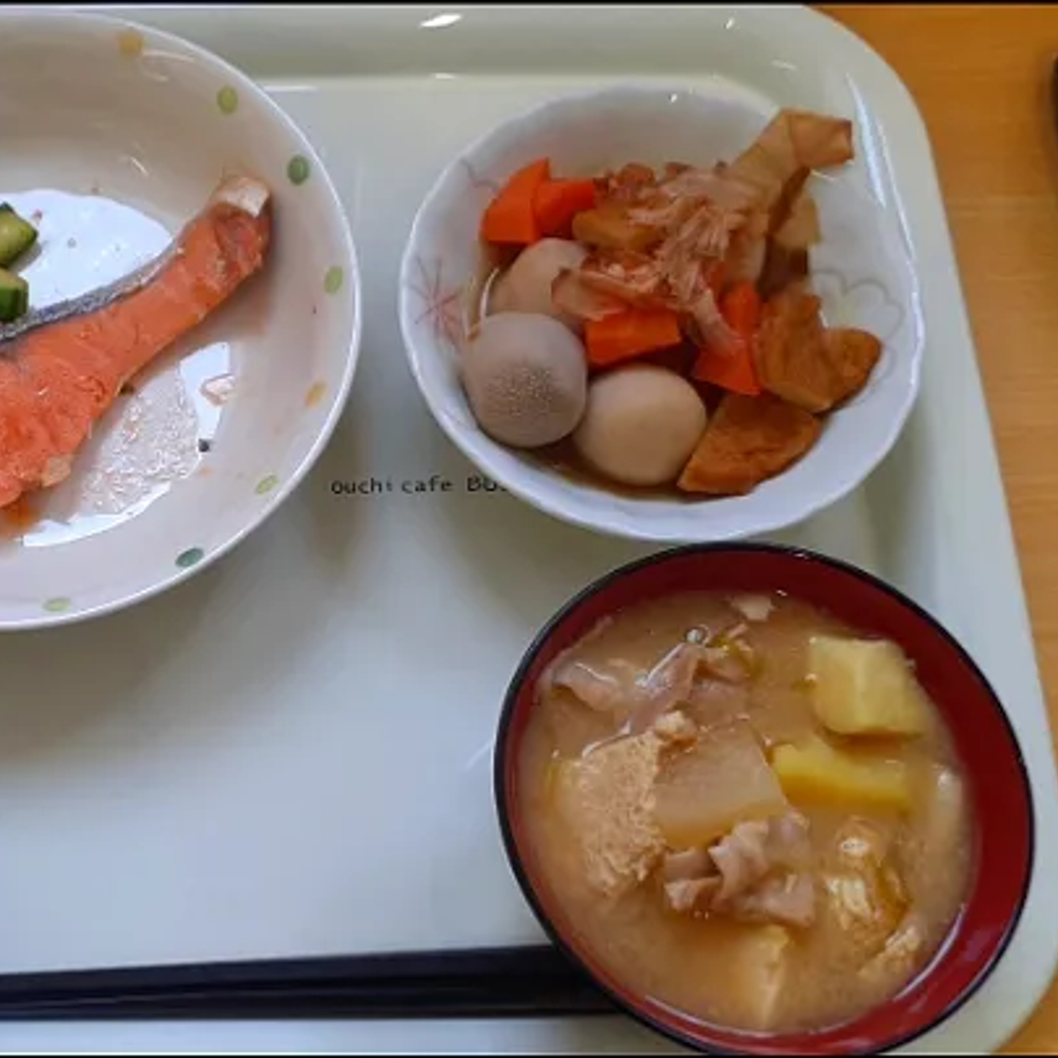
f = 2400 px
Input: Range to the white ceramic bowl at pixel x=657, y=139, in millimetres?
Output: 607 mm
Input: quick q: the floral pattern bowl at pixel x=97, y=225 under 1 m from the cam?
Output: Yes
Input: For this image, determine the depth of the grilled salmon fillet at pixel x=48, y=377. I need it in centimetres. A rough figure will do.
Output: 59 cm
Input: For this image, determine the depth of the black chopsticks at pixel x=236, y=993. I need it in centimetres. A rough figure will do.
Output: 53 cm
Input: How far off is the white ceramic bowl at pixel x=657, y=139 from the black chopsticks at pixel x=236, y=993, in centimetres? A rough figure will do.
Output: 24 cm
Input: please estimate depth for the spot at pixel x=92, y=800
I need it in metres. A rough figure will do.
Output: 0.56 m
